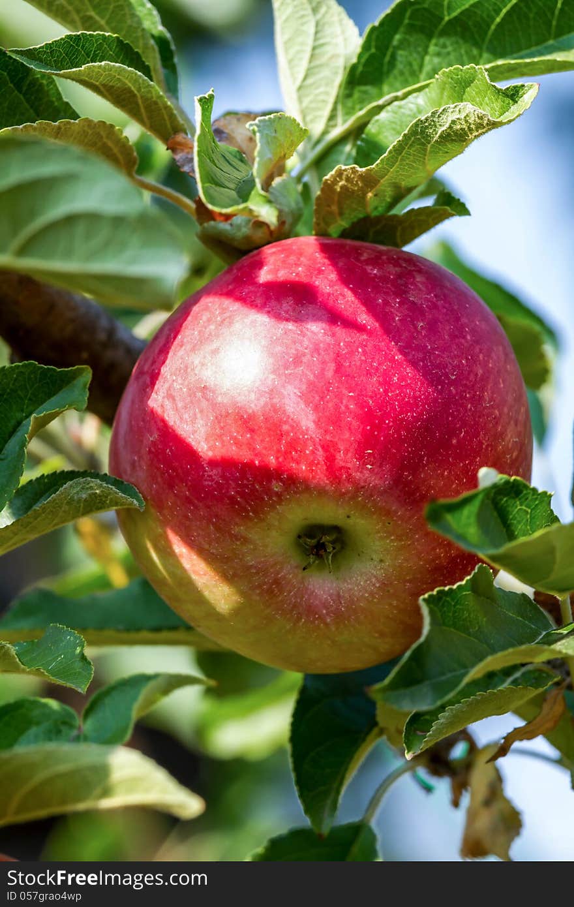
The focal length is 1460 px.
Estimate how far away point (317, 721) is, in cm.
32.3
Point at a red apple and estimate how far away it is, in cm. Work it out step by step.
Position in the image: (314, 447)
Edge pixels: (216, 639), (415, 255)
Span in pixels = √((415 - 216)² + (639 - 255)²) = 433 px
True span ≈ 7.8 cm
Depth = focal length · true span / span in pixels = 1460 · 7.8 / 433 = 26.3 cm
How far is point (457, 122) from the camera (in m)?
0.255
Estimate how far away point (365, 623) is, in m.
0.270
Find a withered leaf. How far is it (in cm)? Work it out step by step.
Position in the image: (489, 812)
Edge pixels: (485, 746), (490, 853)
Span in pixels = √((490 - 485)² + (853 - 746)²) = 107 px
True span ≈ 2.5 cm
Depth = focal length · true span / span in pixels = 1460 · 2.5 / 107 = 34.1 cm
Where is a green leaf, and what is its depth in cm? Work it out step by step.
Position in the image: (417, 153)
Edge pixels: (314, 225), (535, 85)
Span in pixels = √((535 - 314)² + (225 - 85)²) = 262 px
True span ≈ 4.8 cm
Depth = focal length · true span / span in pixels = 1460 · 4.8 / 262 = 26.7 cm
